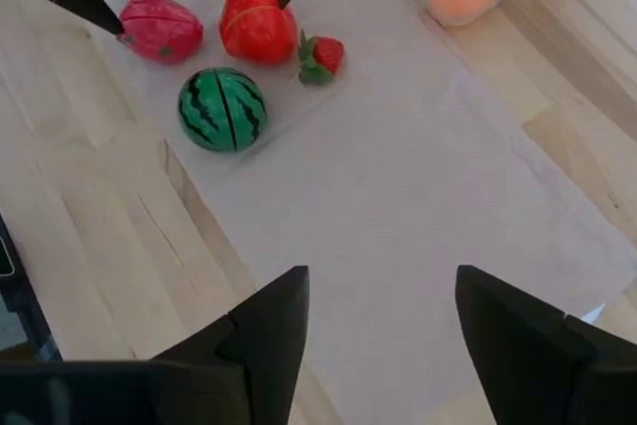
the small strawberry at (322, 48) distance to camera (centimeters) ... 28.8
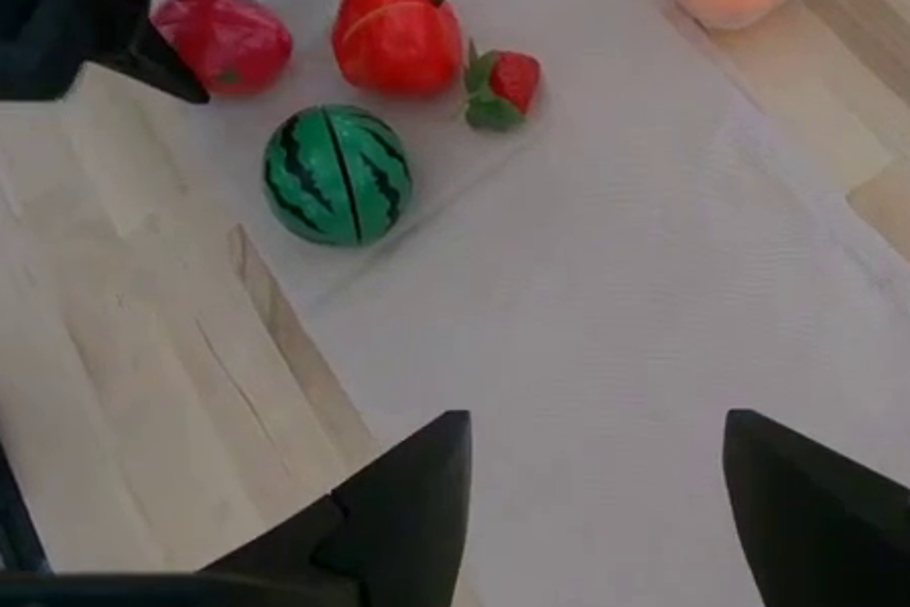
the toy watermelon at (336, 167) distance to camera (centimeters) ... 26.6
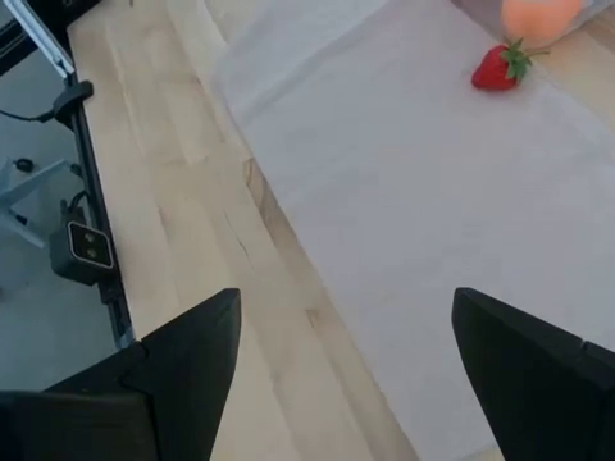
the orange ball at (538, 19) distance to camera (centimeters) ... 30.3
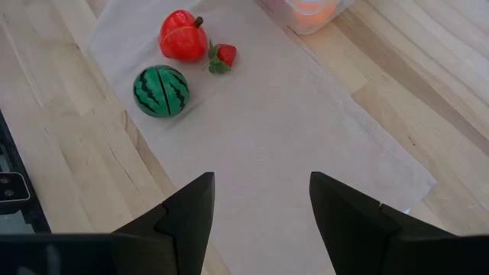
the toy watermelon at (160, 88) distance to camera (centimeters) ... 26.8
